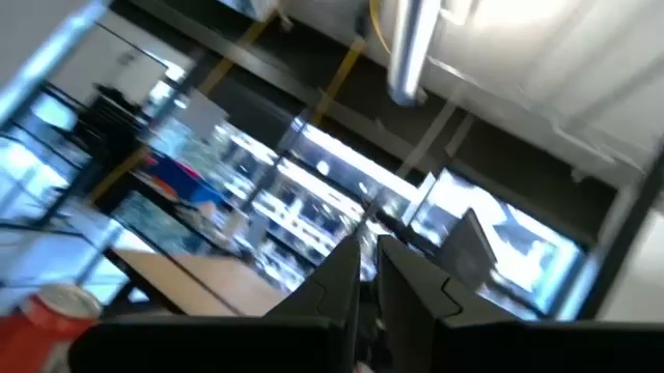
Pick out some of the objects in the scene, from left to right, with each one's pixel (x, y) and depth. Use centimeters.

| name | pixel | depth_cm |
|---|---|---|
| red soda can | [36, 338] | 27.3 |
| tubular ceiling light | [416, 20] | 191.4 |
| black computer monitor | [466, 254] | 116.1 |

